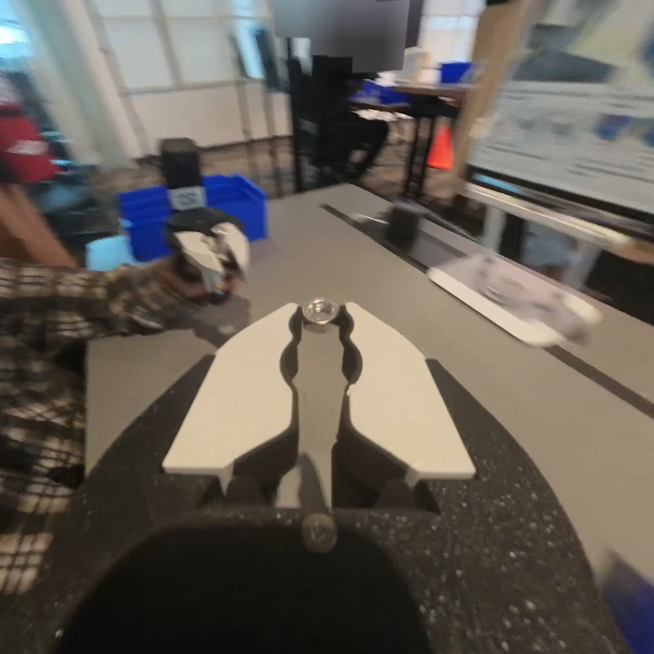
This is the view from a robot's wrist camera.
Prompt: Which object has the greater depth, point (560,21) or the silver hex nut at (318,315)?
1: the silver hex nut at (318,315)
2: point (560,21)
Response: 2

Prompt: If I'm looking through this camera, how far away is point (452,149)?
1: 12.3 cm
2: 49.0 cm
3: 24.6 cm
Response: 2

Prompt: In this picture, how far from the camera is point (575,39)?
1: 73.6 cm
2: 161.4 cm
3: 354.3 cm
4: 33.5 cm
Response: 4

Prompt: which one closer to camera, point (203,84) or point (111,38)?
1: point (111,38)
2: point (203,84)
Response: 1

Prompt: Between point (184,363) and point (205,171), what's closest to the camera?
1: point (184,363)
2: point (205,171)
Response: 1

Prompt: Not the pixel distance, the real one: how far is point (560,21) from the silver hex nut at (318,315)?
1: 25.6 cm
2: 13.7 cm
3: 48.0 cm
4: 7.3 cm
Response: 3

